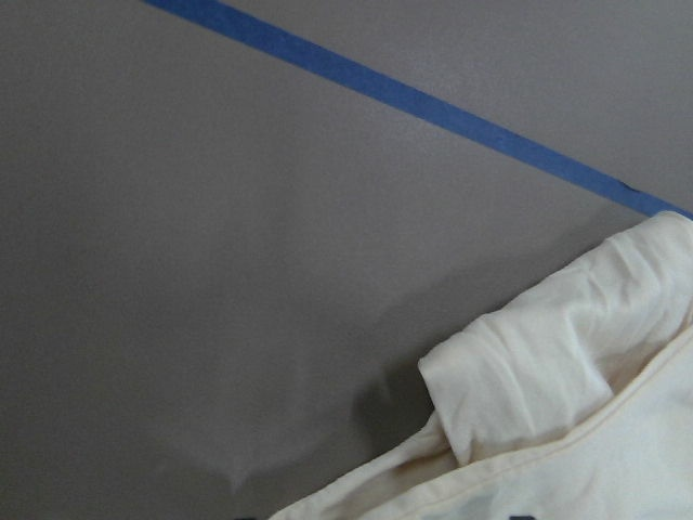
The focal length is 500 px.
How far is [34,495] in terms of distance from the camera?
132 mm

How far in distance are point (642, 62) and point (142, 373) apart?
0.795 ft

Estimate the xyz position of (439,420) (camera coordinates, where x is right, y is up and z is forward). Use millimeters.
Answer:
(30, -51, 162)

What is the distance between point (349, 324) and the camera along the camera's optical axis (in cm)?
16.7

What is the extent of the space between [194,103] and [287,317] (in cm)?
7.2

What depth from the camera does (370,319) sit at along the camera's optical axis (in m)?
0.170

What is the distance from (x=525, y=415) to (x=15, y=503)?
14.5 cm

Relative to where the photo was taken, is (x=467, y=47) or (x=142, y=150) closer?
(x=142, y=150)

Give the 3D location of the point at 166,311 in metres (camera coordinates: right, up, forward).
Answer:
(-0.053, -0.014, 0.146)

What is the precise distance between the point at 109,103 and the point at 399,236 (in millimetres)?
98

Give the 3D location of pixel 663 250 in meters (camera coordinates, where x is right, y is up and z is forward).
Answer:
(0.121, 0.005, 0.192)

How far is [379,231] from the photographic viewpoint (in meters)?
0.172

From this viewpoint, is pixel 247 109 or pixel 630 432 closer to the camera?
pixel 247 109

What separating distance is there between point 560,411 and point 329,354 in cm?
7.6

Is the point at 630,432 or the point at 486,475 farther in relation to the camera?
the point at 630,432

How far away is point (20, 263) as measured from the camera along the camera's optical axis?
13.4 cm

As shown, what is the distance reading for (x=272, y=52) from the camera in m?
0.162

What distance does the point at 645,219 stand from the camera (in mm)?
220

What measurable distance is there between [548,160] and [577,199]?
0.82 inches

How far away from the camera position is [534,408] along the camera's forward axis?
0.158 m

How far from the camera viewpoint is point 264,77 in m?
0.161
